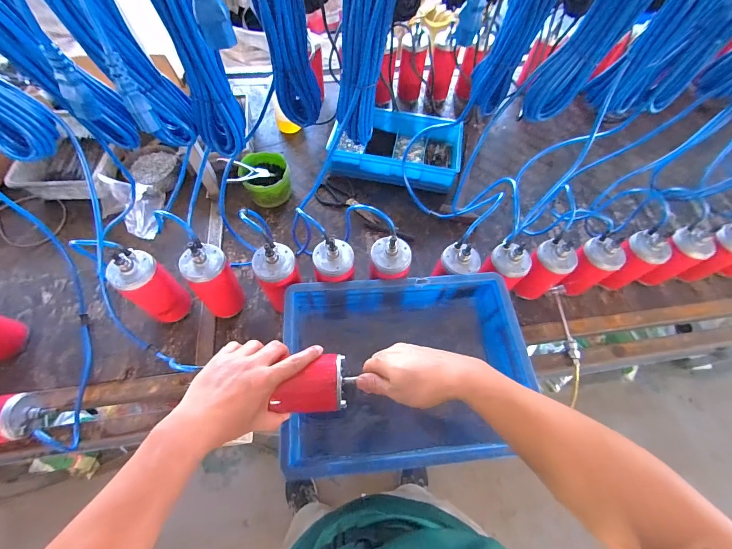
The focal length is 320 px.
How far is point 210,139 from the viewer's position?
0.453 metres

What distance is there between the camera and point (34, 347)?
2.049ft

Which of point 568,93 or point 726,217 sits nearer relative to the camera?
point 568,93

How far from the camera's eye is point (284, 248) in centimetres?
57.1

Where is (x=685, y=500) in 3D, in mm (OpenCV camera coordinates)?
(270, 191, 270)

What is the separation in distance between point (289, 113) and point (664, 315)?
883mm

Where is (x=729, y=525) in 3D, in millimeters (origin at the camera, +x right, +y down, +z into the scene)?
(291, 201, 255)

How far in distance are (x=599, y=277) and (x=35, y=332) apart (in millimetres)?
1188

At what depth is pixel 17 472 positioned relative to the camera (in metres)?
1.166

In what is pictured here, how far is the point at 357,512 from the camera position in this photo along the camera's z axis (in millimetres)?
435

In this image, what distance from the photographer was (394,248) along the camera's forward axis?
0.557 m

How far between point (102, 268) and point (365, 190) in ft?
1.897

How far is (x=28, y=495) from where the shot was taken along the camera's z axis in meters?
1.213

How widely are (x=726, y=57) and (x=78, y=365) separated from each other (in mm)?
1223

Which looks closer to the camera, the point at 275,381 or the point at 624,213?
the point at 275,381

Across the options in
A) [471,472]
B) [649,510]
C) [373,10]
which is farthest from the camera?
[471,472]

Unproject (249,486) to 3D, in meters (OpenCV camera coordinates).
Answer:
(-0.426, 0.776, 1.167)

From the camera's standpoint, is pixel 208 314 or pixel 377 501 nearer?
pixel 377 501

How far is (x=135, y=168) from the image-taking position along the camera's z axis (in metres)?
0.824

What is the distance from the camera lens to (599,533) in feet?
0.961

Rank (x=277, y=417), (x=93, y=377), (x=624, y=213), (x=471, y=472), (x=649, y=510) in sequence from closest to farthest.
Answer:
(x=649, y=510) → (x=277, y=417) → (x=93, y=377) → (x=624, y=213) → (x=471, y=472)

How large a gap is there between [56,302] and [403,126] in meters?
0.913

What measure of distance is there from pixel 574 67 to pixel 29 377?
3.452 feet
